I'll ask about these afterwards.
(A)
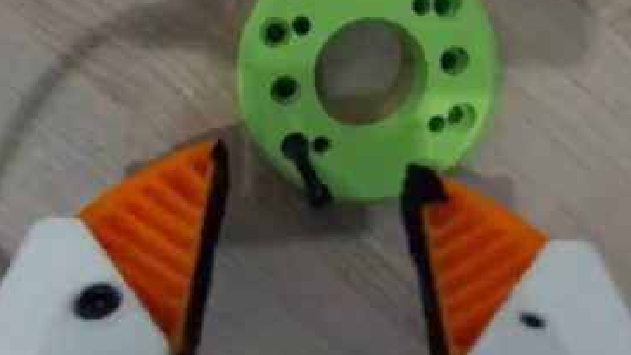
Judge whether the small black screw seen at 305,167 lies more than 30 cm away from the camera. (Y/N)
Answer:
N
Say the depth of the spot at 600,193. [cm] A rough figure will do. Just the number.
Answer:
24
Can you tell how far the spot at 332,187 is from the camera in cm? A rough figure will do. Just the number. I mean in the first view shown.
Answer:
21
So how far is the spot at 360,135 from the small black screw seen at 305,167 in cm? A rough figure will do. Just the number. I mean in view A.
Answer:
2
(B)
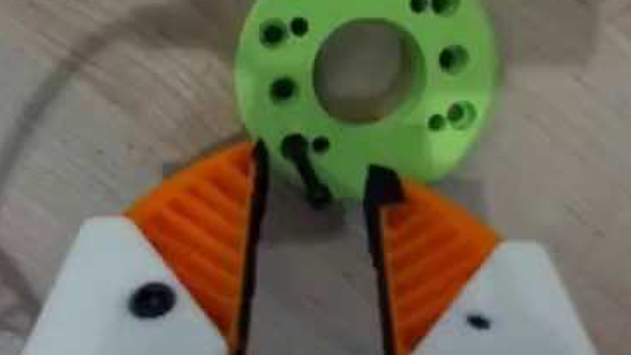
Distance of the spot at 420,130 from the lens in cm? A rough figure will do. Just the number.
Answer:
21
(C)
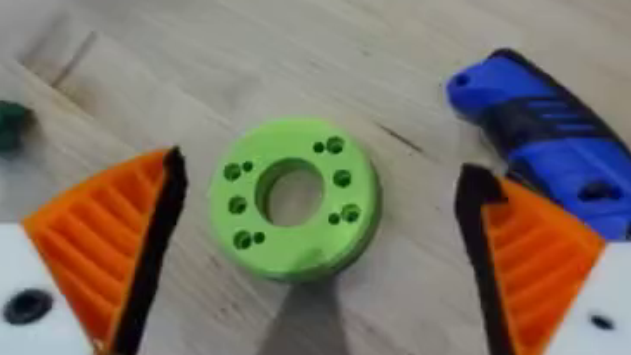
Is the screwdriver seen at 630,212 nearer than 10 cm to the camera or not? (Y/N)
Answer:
N
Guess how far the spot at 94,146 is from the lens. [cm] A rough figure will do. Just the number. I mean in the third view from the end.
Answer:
22
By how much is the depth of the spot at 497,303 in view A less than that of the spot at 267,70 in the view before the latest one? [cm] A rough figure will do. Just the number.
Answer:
7
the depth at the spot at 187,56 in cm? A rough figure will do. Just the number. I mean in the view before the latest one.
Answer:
22
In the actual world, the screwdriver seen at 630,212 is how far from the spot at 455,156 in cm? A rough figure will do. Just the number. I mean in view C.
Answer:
9
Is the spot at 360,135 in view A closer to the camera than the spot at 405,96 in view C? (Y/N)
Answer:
Y
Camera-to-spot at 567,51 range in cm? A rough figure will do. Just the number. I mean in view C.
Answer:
35
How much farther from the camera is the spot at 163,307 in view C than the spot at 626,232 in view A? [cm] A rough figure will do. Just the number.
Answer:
10
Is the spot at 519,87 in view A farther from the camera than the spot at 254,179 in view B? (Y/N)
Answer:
Y
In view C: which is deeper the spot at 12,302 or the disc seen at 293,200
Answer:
disc seen at 293,200
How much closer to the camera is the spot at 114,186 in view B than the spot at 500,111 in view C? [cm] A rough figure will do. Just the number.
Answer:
8
